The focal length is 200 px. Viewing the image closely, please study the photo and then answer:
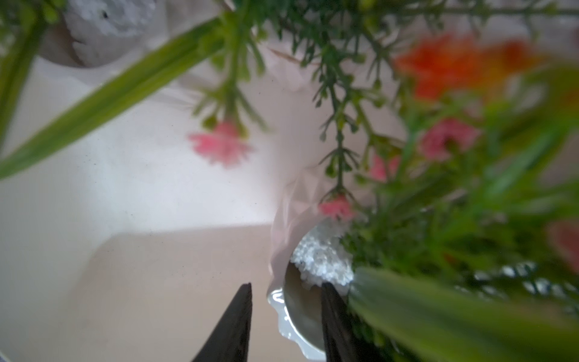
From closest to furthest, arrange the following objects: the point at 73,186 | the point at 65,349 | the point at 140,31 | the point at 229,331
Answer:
1. the point at 229,331
2. the point at 140,31
3. the point at 65,349
4. the point at 73,186

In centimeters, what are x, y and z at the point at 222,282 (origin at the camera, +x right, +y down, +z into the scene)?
(-5.9, 9.0, 18.7)

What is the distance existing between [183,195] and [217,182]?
0.103ft

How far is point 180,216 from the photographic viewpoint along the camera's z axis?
17.5 centimetres

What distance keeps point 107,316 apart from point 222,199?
121 mm

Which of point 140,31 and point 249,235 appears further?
point 249,235

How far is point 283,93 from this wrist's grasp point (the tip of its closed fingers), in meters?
0.121

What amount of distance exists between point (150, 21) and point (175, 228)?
14.1cm

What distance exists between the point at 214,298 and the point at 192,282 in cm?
2.5

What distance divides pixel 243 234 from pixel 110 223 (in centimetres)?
12.1

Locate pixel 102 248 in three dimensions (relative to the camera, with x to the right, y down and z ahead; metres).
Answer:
(-0.171, 0.061, 0.187)

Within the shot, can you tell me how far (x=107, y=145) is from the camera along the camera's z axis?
165 millimetres

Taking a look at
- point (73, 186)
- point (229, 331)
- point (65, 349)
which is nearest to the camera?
point (229, 331)

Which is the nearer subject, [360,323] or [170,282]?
[360,323]

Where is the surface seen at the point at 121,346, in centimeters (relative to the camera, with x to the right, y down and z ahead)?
(-11.8, 11.3, 14.4)

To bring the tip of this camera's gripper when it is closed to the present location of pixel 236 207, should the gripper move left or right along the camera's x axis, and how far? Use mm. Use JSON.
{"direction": "left", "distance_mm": 42}

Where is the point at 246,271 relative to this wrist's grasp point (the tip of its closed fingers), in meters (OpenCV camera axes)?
(-0.036, 0.028, 0.087)

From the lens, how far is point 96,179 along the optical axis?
17.2 centimetres

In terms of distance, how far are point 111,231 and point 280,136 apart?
0.564 ft

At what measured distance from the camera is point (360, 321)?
7.2 cm

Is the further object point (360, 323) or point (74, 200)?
point (74, 200)

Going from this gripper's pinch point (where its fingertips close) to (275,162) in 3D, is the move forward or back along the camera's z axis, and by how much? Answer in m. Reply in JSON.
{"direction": "forward", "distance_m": 0.066}

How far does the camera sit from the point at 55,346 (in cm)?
13.2

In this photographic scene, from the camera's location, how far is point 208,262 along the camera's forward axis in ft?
0.599

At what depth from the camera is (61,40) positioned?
89mm

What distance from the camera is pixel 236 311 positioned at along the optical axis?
0.075 meters

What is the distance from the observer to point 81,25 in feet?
0.306
